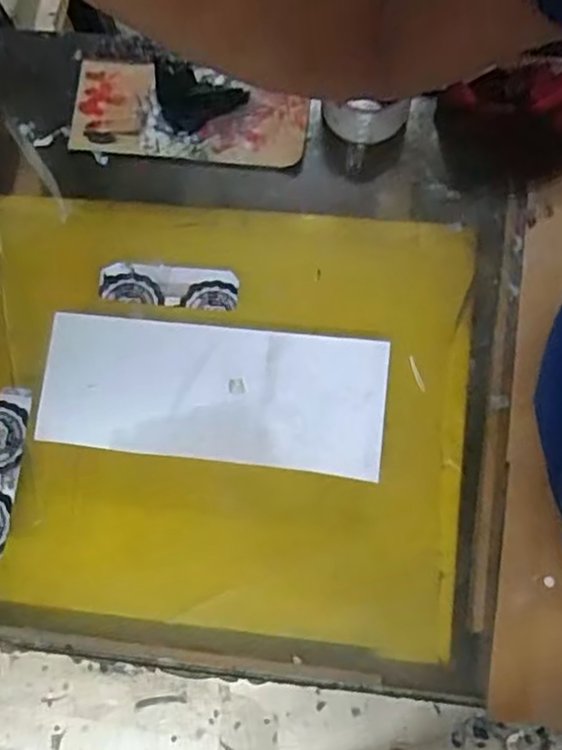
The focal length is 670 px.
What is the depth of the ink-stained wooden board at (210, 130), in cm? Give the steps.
Edges: (73, 107), (309, 124)
True size ≈ 22.1 cm
Apparent size = √((309 - 73)² + (124 - 107)²) = 237 px
Depth = focal length · true size / apparent size = 670 · 22.1 / 237 = 62.5 cm
